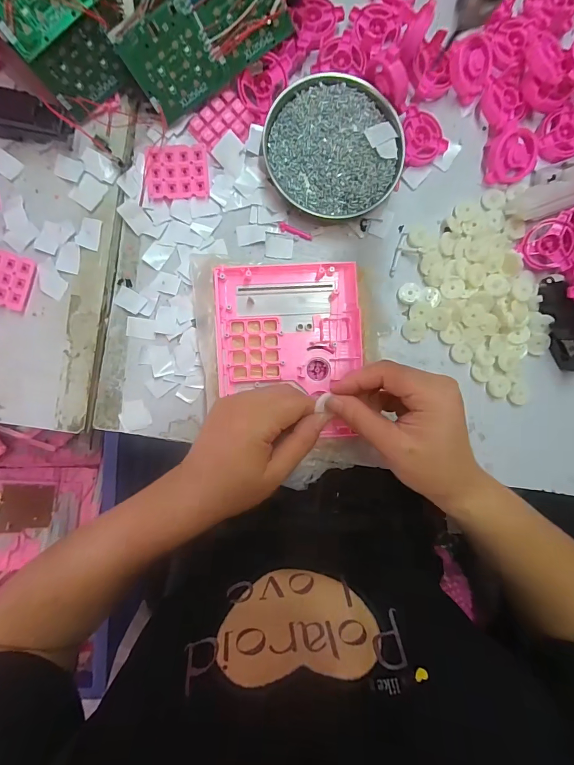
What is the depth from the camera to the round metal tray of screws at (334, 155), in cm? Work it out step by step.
Opposite edges: (333, 72), (333, 221)
Actual size parallel to the image plane ≈ 14.9 cm
Apparent size = 221 − 72 = 149 px
Focal length ≈ 360 px
Distance = focal length × actual size / apparent size = 360 × 14.9 / 149 = 36.0 cm
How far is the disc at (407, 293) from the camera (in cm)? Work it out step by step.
Opposite edges: (396, 294), (420, 294)
Actual size parallel to the image plane ≈ 2.5 cm
Apparent size = 420 − 396 = 24 px
Distance = focal length × actual size / apparent size = 360 × 2.5 / 24 = 37.5 cm
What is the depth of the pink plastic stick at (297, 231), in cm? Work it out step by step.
Opposite edges: (278, 224), (311, 240)
Actual size parallel to the image plane ≈ 3.8 cm
Apparent size = √((311 − 278)² + (240 − 224)²) = 37 px
Distance = focal length × actual size / apparent size = 360 × 3.8 / 37 = 37.0 cm
